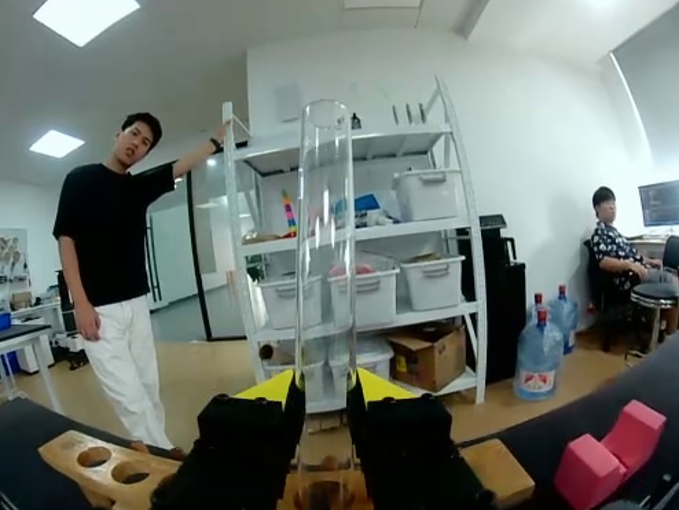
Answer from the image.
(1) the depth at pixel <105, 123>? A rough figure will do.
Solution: Measured from the camera, pixel <105, 123> is 225 cm away.
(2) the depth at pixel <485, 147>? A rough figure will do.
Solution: Measured from the camera, pixel <485, 147> is 172 cm away.
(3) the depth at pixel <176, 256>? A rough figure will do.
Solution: Measured from the camera, pixel <176, 256> is 323 cm away.
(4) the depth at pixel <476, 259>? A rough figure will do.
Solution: Measured from the camera, pixel <476, 259> is 128 cm away.
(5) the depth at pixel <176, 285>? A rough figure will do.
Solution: Measured from the camera, pixel <176, 285> is 325 cm away.
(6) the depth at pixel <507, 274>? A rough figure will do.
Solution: Measured from the camera, pixel <507, 274> is 141 cm away.
